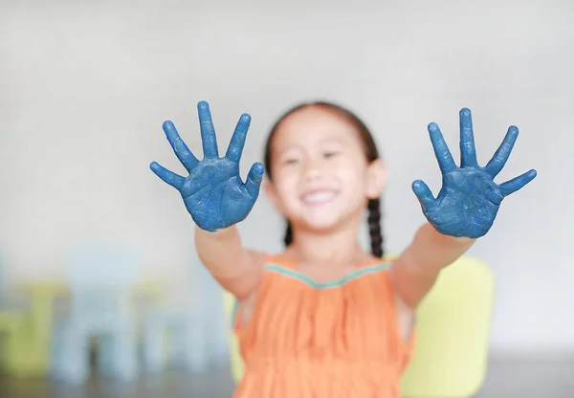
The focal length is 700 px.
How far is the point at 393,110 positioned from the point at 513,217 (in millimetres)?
874

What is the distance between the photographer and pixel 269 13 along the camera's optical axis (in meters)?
3.94

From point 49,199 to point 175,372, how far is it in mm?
1316

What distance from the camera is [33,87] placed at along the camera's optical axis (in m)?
3.87

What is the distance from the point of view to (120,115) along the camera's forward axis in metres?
3.88

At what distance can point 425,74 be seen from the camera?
12.8 feet

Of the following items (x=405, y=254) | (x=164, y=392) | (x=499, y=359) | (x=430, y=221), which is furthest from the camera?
(x=499, y=359)

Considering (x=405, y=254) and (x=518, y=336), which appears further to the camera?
(x=518, y=336)

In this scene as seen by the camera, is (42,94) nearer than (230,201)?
No

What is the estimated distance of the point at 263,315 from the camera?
1.02 meters

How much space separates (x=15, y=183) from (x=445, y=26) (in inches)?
99.7

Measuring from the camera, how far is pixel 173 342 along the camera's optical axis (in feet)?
11.3

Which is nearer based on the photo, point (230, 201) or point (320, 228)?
point (230, 201)

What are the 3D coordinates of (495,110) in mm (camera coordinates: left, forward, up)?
(-1137, 3809, 484)

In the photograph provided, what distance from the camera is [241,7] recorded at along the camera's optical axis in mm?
3934

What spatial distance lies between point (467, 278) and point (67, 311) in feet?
9.27

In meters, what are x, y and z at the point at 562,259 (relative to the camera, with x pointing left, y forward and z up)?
(-1.49, 3.77, -0.33)

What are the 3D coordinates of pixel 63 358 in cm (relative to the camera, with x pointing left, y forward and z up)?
(98, 305, -70)

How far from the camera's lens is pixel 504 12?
388cm

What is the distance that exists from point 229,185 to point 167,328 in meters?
2.81

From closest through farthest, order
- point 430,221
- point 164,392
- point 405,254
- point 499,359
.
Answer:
point 430,221 → point 405,254 → point 164,392 → point 499,359

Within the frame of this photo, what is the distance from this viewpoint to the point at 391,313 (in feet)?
3.34

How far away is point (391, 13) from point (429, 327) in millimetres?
3061
